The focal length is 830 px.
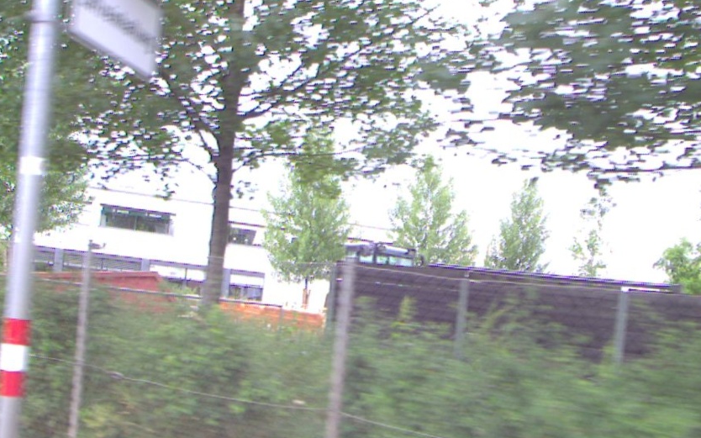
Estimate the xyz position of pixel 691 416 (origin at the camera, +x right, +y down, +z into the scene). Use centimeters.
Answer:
(148, 82, 349)

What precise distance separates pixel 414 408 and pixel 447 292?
765 centimetres

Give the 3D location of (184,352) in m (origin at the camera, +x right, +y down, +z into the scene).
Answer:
(-1.04, 0.81, 5.18)

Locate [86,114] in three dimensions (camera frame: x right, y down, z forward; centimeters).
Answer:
(-191, -71, 620)

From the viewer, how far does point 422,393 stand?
4.23 m

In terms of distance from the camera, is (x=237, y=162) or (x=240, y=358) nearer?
(x=240, y=358)

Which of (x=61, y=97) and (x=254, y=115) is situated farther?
(x=254, y=115)

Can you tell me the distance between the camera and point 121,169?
304 inches

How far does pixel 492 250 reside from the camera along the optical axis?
47529mm

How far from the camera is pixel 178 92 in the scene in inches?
234

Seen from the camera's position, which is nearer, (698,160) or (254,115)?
(698,160)

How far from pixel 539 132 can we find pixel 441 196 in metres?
38.6

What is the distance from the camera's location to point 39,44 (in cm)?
305

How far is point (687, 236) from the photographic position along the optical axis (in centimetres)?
6109

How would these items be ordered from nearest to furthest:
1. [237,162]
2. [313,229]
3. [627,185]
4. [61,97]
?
[61,97] → [627,185] → [237,162] → [313,229]

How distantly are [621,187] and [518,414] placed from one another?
228 cm

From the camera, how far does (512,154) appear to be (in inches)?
235

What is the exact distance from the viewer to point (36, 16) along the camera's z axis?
305 cm

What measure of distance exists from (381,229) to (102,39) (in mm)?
50880

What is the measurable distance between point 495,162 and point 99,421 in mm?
3172

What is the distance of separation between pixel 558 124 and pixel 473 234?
39454 millimetres

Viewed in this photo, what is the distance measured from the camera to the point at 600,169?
5766mm

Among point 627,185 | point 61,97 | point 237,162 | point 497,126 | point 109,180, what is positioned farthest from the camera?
point 109,180
